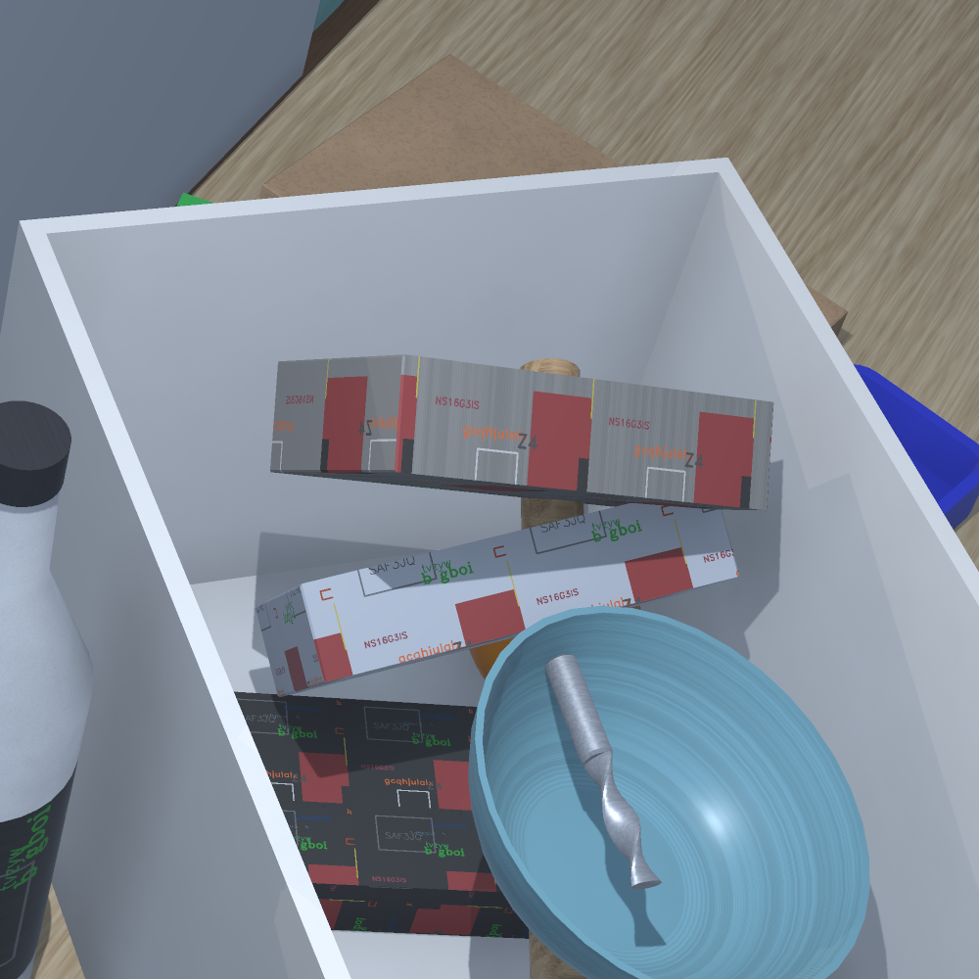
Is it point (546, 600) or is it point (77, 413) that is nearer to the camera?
point (77, 413)

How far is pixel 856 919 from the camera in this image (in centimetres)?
116.7

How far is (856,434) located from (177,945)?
12.85 inches

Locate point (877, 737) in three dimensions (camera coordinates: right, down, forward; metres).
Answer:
(0.150, 0.096, 1.242)

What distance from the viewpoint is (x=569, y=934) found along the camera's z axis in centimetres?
110.1

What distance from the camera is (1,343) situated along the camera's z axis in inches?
48.46

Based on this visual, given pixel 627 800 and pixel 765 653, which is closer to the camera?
pixel 627 800

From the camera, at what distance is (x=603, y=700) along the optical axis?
1.217 meters

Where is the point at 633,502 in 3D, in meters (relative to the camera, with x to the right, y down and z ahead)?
(0.056, 0.005, 1.241)

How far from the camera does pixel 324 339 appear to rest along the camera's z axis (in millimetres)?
1290

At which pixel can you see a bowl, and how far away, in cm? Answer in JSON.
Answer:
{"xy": [697, 797], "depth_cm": 122.6}

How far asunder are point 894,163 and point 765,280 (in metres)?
0.440

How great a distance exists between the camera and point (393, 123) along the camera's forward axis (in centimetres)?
156.9

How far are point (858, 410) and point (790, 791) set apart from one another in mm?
147

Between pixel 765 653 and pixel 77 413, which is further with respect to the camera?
pixel 765 653

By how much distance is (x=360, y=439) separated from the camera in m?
1.148

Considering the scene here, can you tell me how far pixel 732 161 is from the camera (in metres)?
1.668

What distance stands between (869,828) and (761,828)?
0.060m
